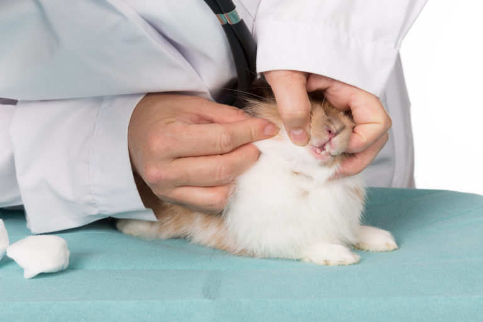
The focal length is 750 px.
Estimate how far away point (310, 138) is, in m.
0.594
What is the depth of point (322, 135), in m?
0.589
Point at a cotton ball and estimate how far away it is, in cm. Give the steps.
Position in the image: (39, 255)
Edge pixels: (7, 255), (70, 254)
Apparent size = sqrt((70 - 7)^2 + (255 - 254)^2) = 63 px
Real size ≈ 4.8 cm
Distance from the camera = focal length * real size / apparent size = 750 * 4.8 / 63 = 57.1 cm
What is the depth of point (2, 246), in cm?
59.5
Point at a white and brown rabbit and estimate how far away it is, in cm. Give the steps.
Position in the image: (281, 199)
Edge pixels: (122, 231), (362, 182)
Apparent size = sqrt((362 - 122)^2 + (231 - 182)^2) = 245 px
Real size ≈ 20.1 cm
Distance from the camera = focal length * real size / apparent size = 750 * 20.1 / 245 = 61.5 cm
